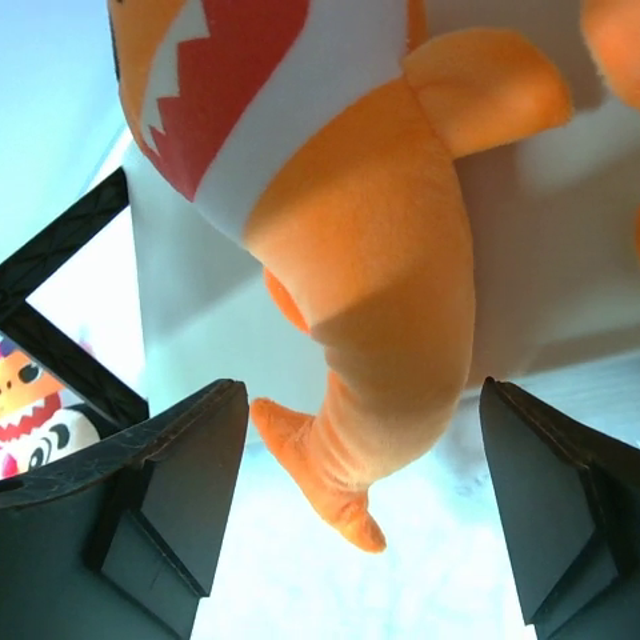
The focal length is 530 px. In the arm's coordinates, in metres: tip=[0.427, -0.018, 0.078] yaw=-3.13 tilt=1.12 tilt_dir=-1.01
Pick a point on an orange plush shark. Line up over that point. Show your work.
Orange plush shark: pixel (311, 123)
Where the gripper would land: (353, 384)
Error right in the image: about 0.018 m (measured parallel to the ground, though from here the point appears left of the landing spot)
Error up in the image: about 0.062 m
Image right, in the arm's axes = (cos(yaw), sin(yaw)) = (cos(-3.13), sin(-3.13)) = (-1.000, -0.012)
Image up, in the arm's axes = (-sin(yaw), cos(yaw)) = (0.012, -1.000)
Move = error right * image right + error up * image up = 0.018 * (-1.000, -0.012) + 0.062 * (0.012, -1.000) = (-0.017, -0.062) m
New position = tip + move = (0.427, -0.018) + (-0.017, -0.062) = (0.410, -0.080) m
Distance to move = sqrt((-0.017)^2 + (-0.062)^2) = 0.064 m
Lined up already (within 0.02 m)? 0.064 >= 0.02, so no
